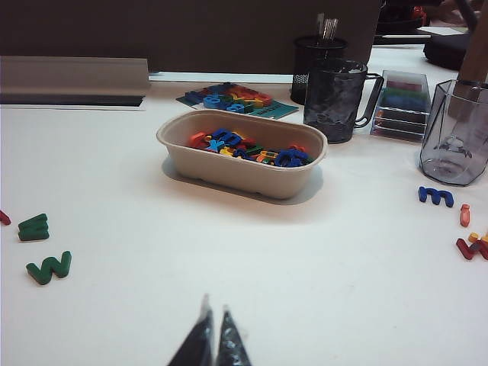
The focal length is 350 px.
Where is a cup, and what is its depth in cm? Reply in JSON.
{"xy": [336, 79], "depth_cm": 44.0}
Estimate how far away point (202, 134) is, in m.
0.45
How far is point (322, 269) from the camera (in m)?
0.29
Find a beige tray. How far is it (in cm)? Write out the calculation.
Pixel: (277, 182)
Opposite edges: (158, 139), (314, 165)
Size in pixels = √((314 - 158)² + (165 - 139)²) = 158 px
Physical size ≈ 16.9 cm
Distance from the camera = focal length × physical size / size in pixels = 350 × 16.9 / 158 = 37.4 cm
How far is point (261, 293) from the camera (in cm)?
26.8
